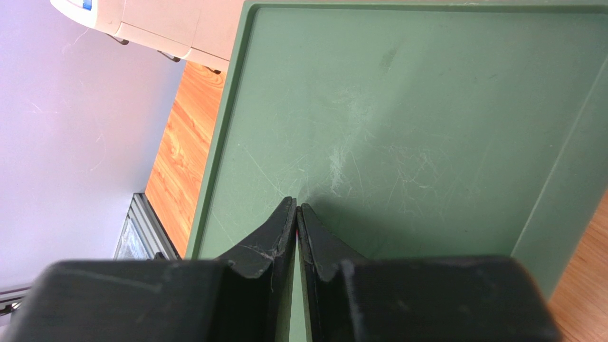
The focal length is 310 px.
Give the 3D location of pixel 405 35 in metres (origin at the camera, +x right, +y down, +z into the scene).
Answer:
(0.042, -0.054, 0.121)

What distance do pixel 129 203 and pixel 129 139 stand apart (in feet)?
0.674

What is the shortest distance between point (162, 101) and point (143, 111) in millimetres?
47

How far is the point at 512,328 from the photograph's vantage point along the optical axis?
0.029 meters

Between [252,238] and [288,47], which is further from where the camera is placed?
[288,47]

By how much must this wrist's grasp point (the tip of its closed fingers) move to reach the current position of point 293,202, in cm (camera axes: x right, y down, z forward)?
(-0.2, -0.3, -1.4)

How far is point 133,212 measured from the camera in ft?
2.669

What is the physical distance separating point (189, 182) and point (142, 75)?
25.4 cm

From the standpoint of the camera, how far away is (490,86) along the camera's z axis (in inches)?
4.09

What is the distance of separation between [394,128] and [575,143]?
5.6 centimetres

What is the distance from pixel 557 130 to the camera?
0.307 ft

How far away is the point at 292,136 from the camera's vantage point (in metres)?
0.157

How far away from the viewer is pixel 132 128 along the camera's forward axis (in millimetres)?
710

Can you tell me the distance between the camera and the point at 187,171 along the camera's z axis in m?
0.649

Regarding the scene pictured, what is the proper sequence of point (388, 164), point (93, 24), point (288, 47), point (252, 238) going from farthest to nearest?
point (93, 24), point (288, 47), point (388, 164), point (252, 238)

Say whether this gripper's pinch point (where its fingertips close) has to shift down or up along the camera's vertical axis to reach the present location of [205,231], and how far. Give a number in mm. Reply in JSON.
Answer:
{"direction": "down", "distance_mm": 24}

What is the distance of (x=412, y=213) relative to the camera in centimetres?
11.8

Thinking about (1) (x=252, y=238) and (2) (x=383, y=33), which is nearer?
(1) (x=252, y=238)

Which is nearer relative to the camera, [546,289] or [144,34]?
[546,289]

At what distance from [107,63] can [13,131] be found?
0.723 ft

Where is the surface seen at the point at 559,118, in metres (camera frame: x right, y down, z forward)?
(0.080, -0.016, 0.093)

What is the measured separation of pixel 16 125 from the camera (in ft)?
1.914

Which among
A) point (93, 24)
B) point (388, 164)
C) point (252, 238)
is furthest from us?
point (93, 24)

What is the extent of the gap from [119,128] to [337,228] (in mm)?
715

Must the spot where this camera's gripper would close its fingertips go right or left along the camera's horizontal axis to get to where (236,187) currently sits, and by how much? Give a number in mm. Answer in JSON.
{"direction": "left", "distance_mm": 38}

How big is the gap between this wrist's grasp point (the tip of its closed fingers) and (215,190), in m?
0.074

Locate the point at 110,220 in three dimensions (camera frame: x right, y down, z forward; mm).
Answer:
(-520, 138, 835)
